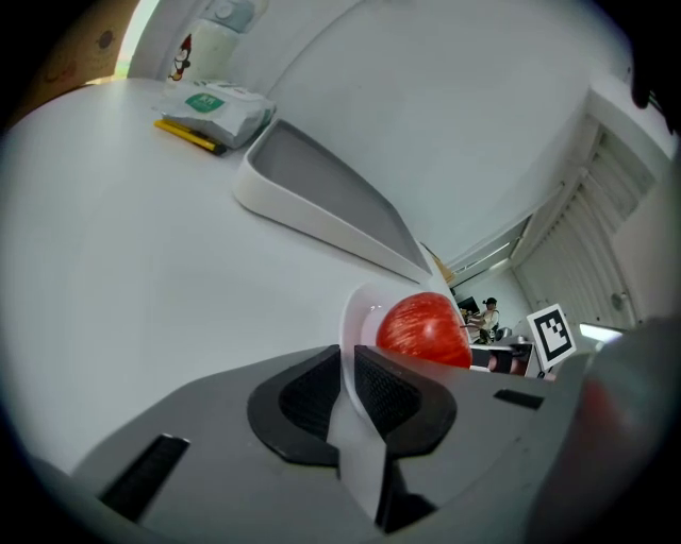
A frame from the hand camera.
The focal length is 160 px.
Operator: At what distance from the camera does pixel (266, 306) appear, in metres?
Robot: 0.093m, roughly.
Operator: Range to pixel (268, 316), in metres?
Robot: 0.091m from the camera.
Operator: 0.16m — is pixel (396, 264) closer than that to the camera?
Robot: No
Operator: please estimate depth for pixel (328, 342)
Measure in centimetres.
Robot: 11.2cm or so.
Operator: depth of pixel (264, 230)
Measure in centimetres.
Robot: 12.2cm, roughly.
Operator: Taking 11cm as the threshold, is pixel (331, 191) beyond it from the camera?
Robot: Yes
